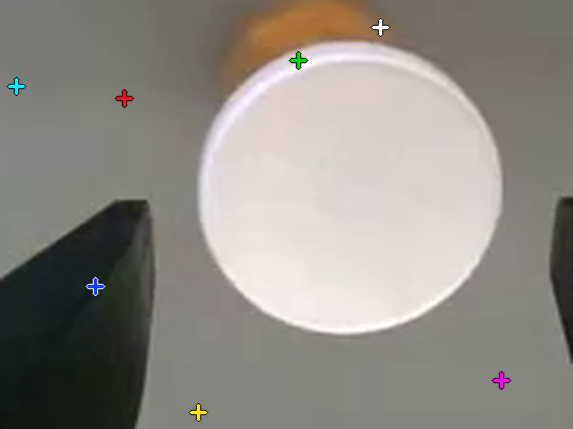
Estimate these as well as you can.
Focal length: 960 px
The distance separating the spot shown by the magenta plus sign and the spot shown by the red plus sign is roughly 10.8 cm.
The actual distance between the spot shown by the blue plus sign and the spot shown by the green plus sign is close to 6.4 cm.
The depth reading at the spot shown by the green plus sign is 14.0 cm.
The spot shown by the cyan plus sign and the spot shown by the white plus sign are 7.7 cm apart.
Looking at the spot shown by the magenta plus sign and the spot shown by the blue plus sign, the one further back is the spot shown by the magenta plus sign.
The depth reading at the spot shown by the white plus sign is 19.3 cm.
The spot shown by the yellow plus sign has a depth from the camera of 23.0 cm.
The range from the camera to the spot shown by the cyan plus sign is 19.8 cm.
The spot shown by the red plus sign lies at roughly 20.0 cm from the camera.
